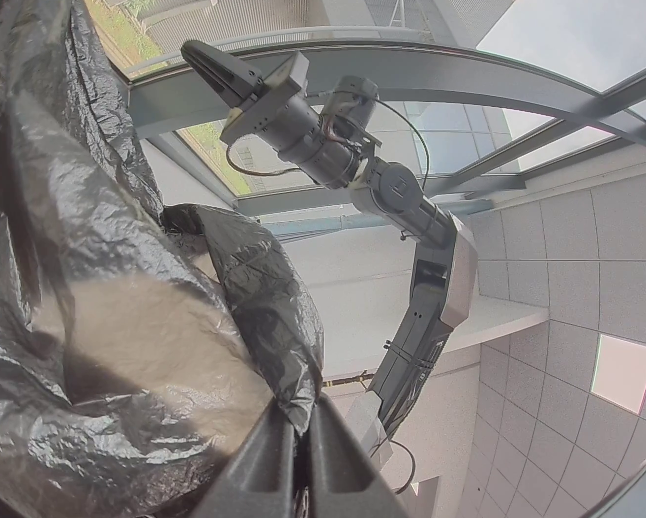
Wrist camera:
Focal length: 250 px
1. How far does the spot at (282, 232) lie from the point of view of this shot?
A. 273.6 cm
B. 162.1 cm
A
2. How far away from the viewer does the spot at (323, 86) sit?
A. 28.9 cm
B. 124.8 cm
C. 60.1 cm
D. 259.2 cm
C
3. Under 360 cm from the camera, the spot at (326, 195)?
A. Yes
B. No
A
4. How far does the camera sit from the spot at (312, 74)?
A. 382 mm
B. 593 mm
B
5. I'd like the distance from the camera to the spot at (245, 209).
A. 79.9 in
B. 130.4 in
A
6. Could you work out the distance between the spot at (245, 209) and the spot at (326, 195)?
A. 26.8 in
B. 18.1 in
A
